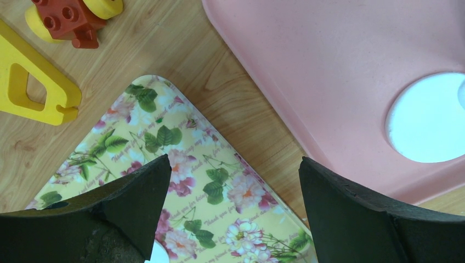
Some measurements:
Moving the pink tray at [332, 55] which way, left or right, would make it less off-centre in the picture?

Left.

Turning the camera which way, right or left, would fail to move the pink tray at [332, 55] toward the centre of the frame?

Left.

